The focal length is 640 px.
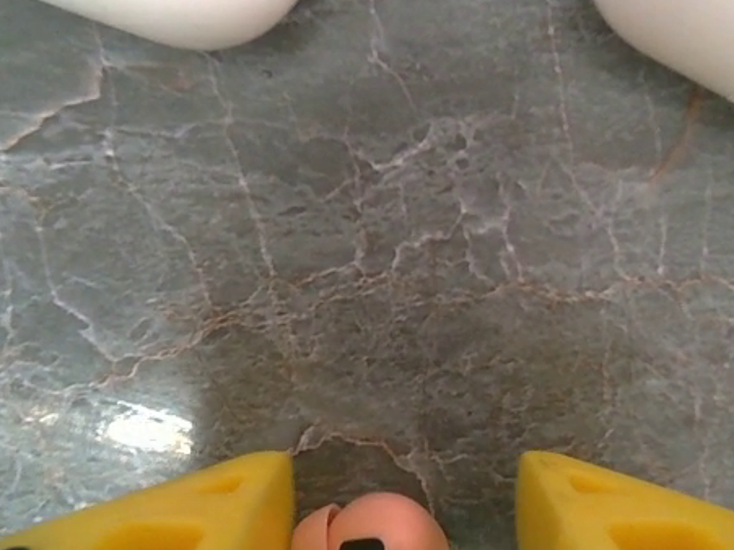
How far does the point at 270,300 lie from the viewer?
0.300 ft

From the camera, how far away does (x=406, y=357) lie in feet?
0.30

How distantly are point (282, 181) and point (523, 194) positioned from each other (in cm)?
3.3

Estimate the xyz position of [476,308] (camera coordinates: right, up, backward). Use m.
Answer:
(0.015, -0.005, -0.089)

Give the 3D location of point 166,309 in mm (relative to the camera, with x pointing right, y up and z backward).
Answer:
(-29, -5, -93)

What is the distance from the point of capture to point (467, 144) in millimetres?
84

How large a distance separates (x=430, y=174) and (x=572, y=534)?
0.05 metres

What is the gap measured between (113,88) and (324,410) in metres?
0.05

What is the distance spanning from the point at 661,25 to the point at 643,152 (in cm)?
2.0

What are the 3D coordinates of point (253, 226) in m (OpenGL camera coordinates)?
(-0.016, 0.007, -0.089)

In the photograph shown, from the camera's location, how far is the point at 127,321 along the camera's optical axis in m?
0.09

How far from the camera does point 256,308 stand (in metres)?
0.09

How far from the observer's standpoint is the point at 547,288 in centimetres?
8.8

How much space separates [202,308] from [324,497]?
0.03 meters

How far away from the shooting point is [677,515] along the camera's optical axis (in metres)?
0.07

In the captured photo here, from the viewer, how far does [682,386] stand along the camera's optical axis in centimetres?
9.0

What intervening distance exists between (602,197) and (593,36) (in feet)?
0.07

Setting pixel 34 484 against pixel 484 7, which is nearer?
pixel 484 7

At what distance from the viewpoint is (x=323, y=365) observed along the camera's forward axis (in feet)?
0.30
